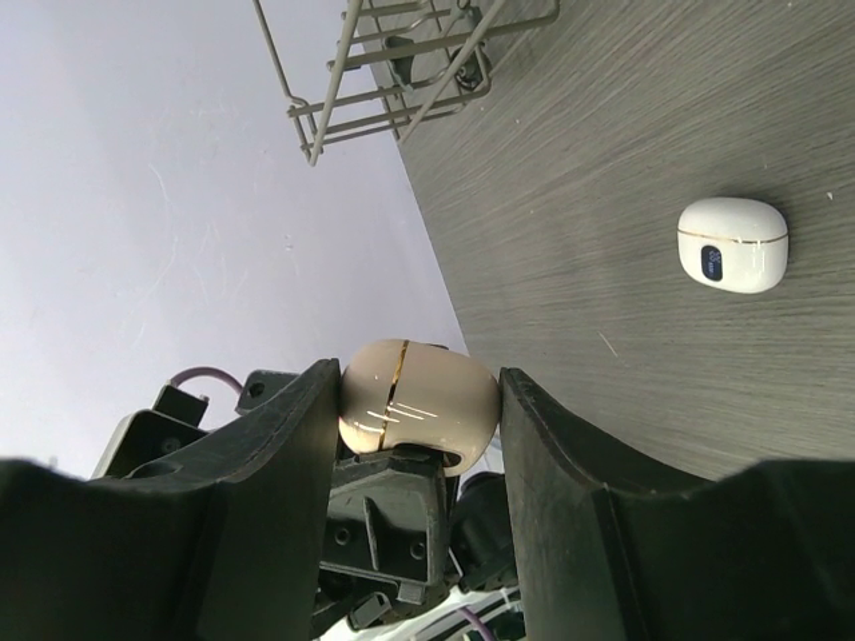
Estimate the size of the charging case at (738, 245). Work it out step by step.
Real size ≈ 4.8 cm
Edges: (679, 245), (787, 245)
Size in pixels = 787 - 679 = 108 px
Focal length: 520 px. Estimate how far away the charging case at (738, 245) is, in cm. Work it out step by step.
Depth = focal length * real size / size in pixels = 520 * 4.8 / 108 = 23.1 cm
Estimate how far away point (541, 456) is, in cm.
9.0
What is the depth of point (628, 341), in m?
0.374
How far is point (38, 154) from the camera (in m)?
0.616
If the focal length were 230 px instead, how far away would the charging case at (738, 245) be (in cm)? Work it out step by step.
Depth = focal length * real size / size in pixels = 230 * 4.8 / 108 = 10.2 cm
